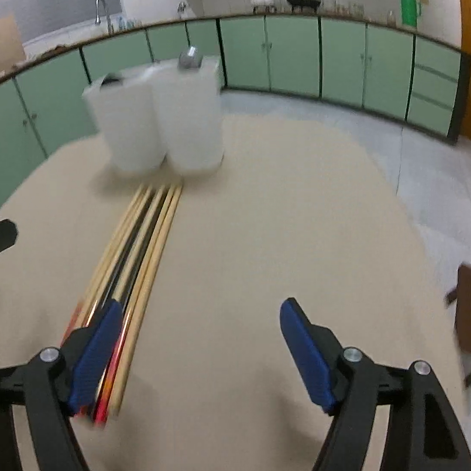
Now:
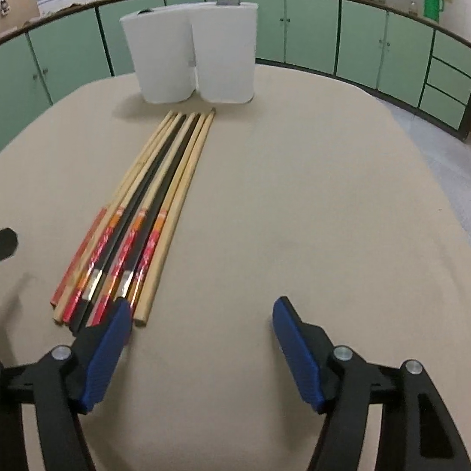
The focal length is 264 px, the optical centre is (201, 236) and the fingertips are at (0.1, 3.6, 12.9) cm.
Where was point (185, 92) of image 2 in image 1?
[156, 160]
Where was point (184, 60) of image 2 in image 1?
[151, 131]
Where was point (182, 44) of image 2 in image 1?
[148, 116]
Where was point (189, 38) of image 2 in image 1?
[153, 110]
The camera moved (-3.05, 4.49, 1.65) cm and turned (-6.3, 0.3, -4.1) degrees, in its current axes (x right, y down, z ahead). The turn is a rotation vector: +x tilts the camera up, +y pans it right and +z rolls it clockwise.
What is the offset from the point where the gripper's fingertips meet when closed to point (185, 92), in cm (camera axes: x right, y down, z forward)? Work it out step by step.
In image 1: (156, 160)
Lens distortion: too large to triangulate
Estimated depth ≈ 29.0 cm
Right of the camera ≈ -2.0 cm
Down from the camera ≈ -17.7 cm
From the fingertips = (right, down, depth) - fingertips = (-2.0, -17.7, 29.0) - (0.1, 3.6, 12.9) = (-2.1, -21.3, 16.1) cm
Would closing now pinch that exact spot? no
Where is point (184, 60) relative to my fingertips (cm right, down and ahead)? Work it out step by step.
In image 1: (151, 131)
Lens distortion: too large to triangulate
Estimated depth ≈ 25.2 cm
Right of the camera ≈ -2.0 cm
Down from the camera ≈ -20.1 cm
From the fingertips = (right, down, depth) - fingertips = (-2.0, -20.1, 25.2) - (0.1, 3.6, 12.9) = (-2.1, -23.7, 12.3) cm
Would closing now pinch that exact spot? no
